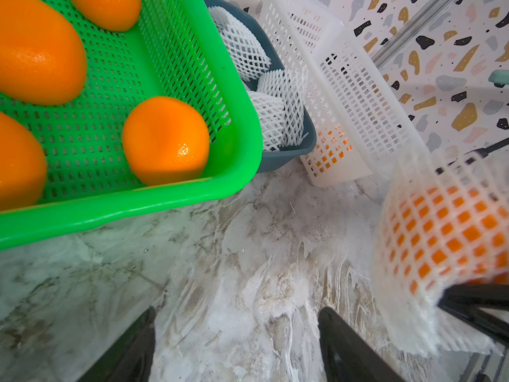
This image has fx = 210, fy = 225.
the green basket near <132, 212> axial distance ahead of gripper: 1.1 in
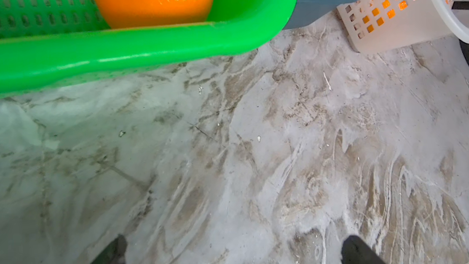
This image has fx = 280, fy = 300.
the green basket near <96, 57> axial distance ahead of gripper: 0.7 in
